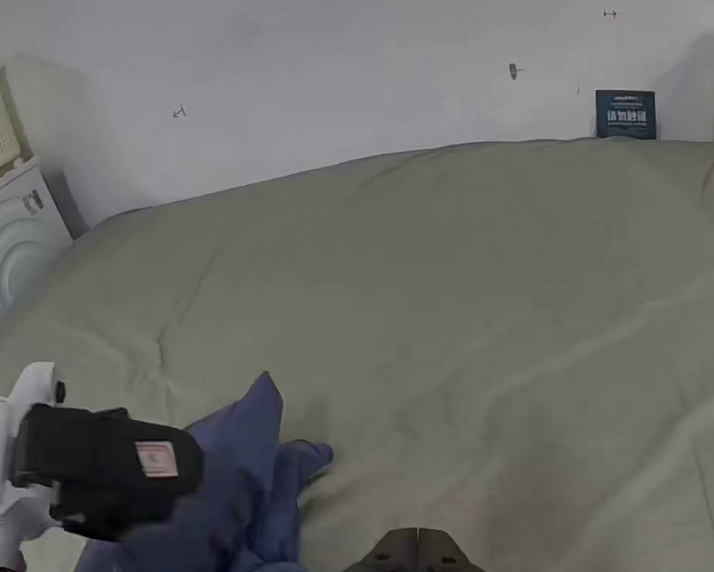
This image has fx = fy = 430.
the surface at (305, 547) depth value ... 11 inches
dist the surface at (305, 547) to the surface at (342, 69) ... 44 inches
range to the surface at (249, 353) ... 19 inches
